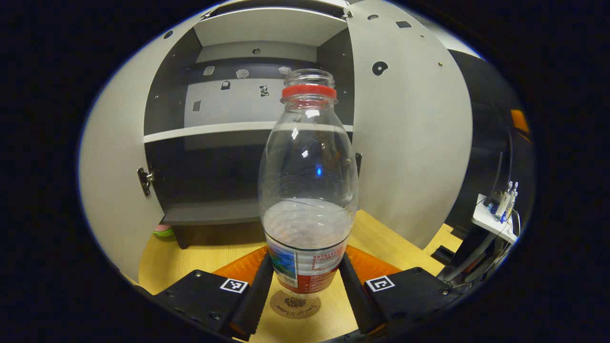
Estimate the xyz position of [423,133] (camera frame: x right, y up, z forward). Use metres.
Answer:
(0.179, 0.068, 0.170)

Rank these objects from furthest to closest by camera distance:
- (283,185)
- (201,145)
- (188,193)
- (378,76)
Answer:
(201,145), (188,193), (378,76), (283,185)

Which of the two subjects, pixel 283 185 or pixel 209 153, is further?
pixel 209 153

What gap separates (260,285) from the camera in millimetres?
74

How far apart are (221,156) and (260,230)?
297 millimetres

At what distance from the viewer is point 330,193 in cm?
7.6

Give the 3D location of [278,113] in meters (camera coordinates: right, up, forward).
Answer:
(-0.095, 0.247, 0.504)

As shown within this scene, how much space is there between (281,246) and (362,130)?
0.981 ft

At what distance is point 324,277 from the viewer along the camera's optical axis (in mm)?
94

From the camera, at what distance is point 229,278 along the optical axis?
0.068 m

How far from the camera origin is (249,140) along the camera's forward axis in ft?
1.515

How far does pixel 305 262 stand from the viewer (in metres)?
0.082

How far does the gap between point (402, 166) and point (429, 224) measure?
4.72 inches

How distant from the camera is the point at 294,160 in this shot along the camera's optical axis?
0.075 meters

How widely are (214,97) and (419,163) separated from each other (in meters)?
0.607

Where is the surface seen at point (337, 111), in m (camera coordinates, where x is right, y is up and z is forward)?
(0.094, 0.203, 0.398)

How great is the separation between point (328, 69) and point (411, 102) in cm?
35.9

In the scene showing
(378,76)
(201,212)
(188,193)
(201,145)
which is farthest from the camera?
(201,145)

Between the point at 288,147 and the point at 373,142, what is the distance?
0.822 feet

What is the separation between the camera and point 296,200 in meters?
0.075

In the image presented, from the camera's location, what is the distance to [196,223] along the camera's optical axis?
0.766ft

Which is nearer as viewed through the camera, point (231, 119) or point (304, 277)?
point (304, 277)

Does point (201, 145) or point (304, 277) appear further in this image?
point (201, 145)
